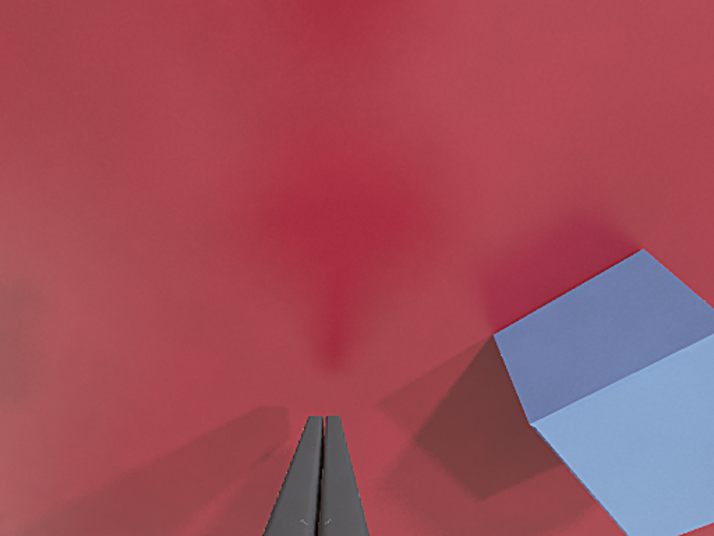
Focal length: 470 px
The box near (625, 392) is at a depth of 10.5 centimetres.
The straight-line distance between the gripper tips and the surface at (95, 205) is 8.9 centimetres.
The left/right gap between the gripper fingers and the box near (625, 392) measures 6.9 centimetres right.
